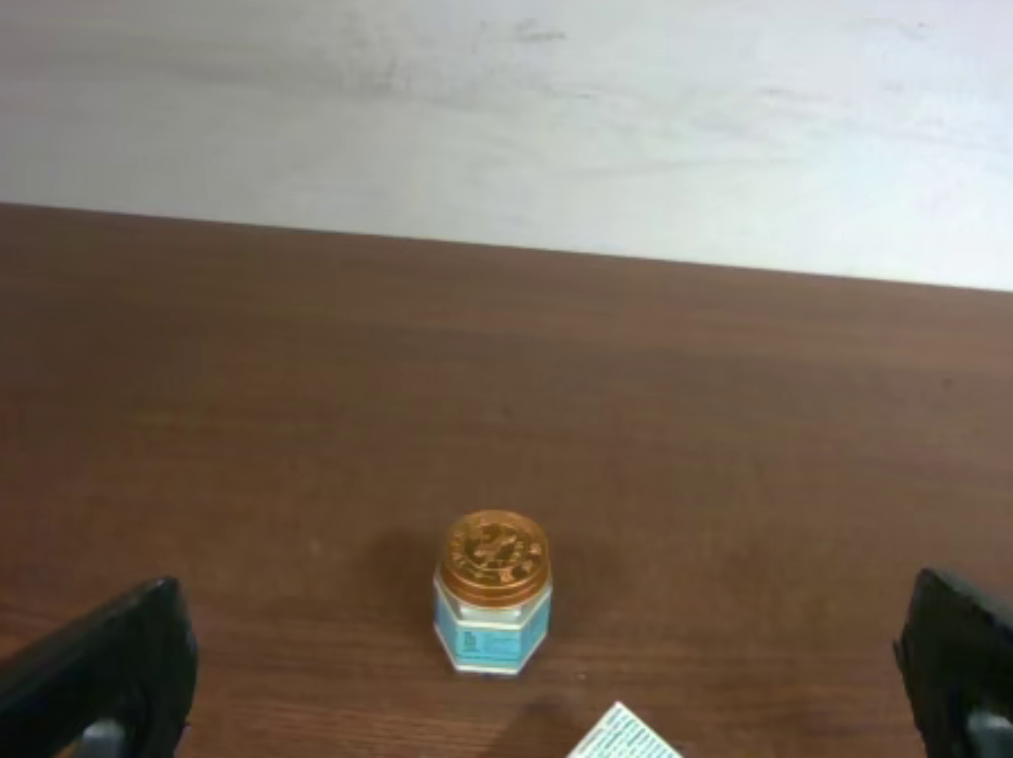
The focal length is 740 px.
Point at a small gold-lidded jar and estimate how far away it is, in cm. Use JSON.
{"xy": [495, 565], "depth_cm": 26.0}
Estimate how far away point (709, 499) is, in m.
0.38
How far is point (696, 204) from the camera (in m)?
0.62
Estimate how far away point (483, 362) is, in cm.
47.4
